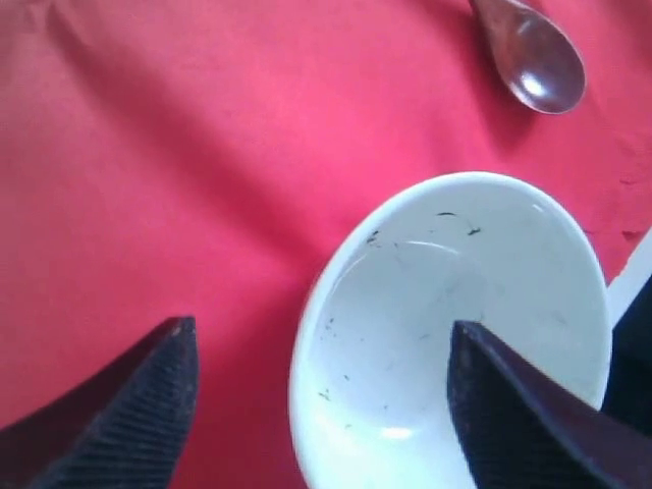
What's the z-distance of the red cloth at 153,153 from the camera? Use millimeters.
The red cloth at 153,153 sits about 171 millimeters away.
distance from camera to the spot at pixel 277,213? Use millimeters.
Maybe 190 millimeters.
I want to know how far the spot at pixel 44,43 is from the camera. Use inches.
6 inches.
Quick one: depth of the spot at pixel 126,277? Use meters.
Approximately 0.17 meters.
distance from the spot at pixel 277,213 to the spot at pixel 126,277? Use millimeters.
The distance is about 57 millimeters.
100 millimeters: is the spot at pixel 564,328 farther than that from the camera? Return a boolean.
true
